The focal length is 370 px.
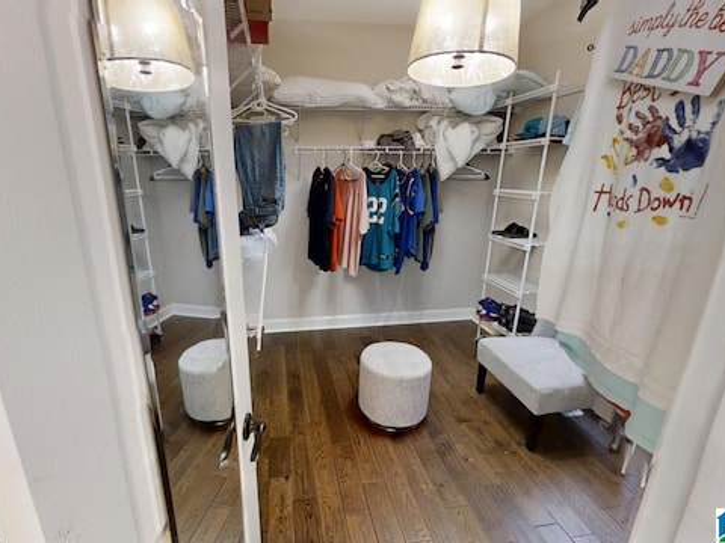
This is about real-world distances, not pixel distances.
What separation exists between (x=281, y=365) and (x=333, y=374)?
1.38 ft

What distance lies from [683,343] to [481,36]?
4.31 feet

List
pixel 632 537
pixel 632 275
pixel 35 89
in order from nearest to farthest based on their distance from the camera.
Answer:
1. pixel 35 89
2. pixel 632 537
3. pixel 632 275

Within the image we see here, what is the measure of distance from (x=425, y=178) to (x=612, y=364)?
2531 millimetres

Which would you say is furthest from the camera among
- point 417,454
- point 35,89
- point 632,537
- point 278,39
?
point 278,39

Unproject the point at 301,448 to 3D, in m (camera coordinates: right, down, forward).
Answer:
(-0.35, 0.98, 2.02)

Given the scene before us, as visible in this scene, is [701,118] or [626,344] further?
[626,344]

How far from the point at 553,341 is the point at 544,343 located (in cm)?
6

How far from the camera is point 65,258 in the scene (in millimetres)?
261

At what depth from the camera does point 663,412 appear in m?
0.66

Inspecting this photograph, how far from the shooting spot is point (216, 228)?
2.24 ft

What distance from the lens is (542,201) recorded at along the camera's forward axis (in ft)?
9.62

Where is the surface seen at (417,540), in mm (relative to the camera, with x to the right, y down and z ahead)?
(219, 1118, 1564)

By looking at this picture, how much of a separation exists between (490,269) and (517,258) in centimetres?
30

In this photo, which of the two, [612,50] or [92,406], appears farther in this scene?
[612,50]

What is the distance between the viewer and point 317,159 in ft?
10.3

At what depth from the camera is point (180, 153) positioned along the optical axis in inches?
23.4

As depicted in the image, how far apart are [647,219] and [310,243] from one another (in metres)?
2.61

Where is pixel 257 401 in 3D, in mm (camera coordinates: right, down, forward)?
(-702, 862, 2372)

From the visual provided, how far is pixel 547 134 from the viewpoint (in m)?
2.59

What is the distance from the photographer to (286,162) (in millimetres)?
3057

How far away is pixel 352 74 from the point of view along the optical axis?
121 inches

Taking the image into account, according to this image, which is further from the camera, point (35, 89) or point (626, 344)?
point (626, 344)
